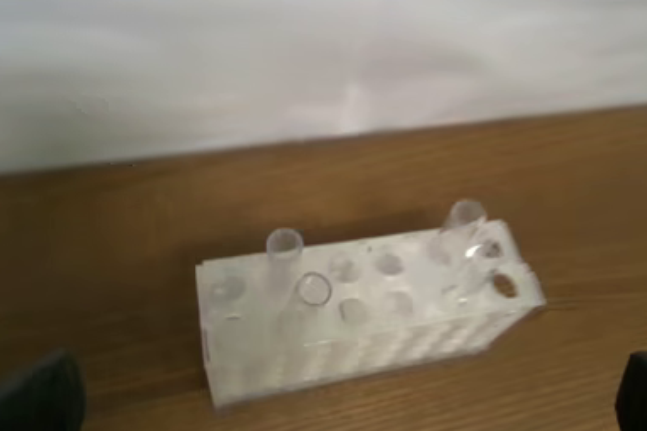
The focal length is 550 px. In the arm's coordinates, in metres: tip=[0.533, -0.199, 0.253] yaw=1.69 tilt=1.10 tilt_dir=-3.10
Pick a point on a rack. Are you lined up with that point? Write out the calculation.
Rack: pixel (367, 326)
Going straight down, the gripper lands: below the picture
Error right in the picture: about 0.034 m
Error up in the picture: about 0.079 m
Picture right, in the arm's axes = (cos(yaw), sin(yaw)) = (cos(1.69), sin(1.69)) = (-0.119, 0.993)
Picture up, in the arm's axes = (-sin(yaw), cos(yaw)) = (-0.993, -0.119)
Move = error right * picture right + error up * picture up = 0.034 * (-0.119, 0.993) + 0.079 * (-0.993, -0.119) = (-0.082, 0.024) m
Goal = tip + move = (0.533, -0.199) + (-0.082, 0.024) = (0.451, -0.175) m
Length of the move = sqrt((-0.082)^2 + 0.024^2) = 0.085 m
Lined up (within 0.02 m)? 0.085 >= 0.02, so no
